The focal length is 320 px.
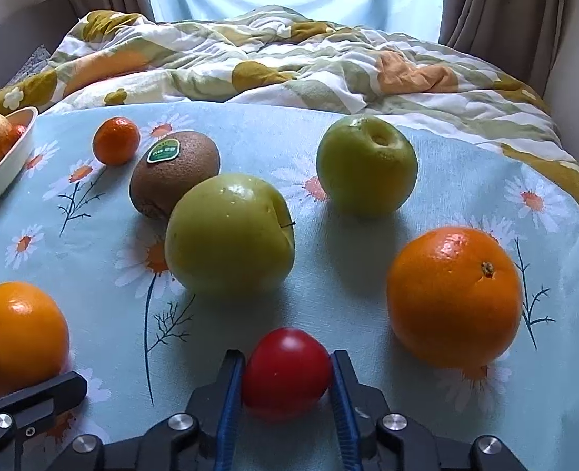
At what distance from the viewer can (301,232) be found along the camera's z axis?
0.170 metres

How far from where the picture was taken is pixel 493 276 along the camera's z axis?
0.097 metres

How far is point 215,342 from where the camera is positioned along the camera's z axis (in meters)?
0.133

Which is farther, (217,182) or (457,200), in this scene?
(457,200)

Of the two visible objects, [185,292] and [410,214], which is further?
[410,214]

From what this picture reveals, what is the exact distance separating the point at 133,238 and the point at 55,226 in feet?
0.253

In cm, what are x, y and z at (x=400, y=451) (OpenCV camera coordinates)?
(2.8, 5.1, 6.3)

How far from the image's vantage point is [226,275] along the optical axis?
0.377 feet

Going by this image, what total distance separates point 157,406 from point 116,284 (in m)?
0.071

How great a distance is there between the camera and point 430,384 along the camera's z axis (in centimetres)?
11.7

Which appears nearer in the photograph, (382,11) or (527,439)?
(527,439)

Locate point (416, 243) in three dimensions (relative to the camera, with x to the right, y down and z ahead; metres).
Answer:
(0.050, 0.002, 0.121)

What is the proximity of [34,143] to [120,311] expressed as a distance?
26.2 cm

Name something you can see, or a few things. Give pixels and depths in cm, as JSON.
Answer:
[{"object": "tomato", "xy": [287, 374], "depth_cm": 10.0}]

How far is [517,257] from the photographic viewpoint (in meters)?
0.155

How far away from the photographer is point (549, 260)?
0.152 meters

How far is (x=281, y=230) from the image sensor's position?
122mm

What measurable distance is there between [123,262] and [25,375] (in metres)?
0.085
